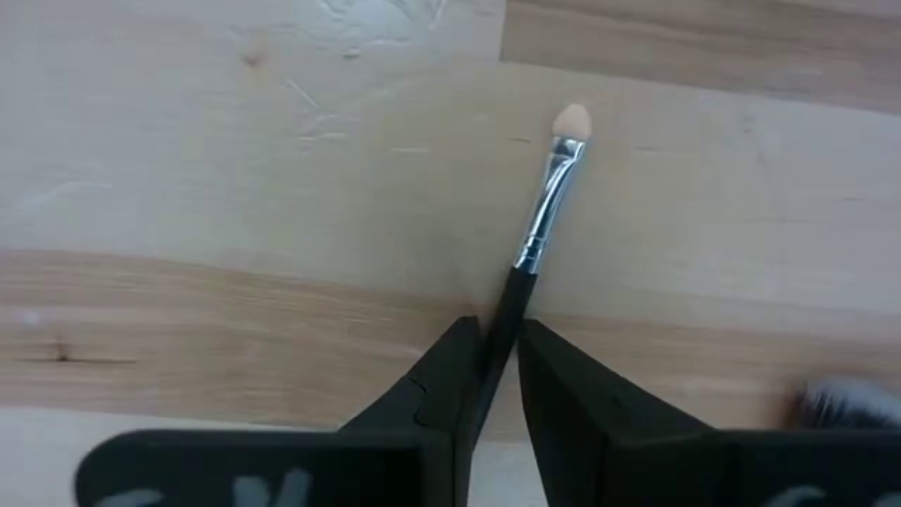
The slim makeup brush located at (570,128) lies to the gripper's right.
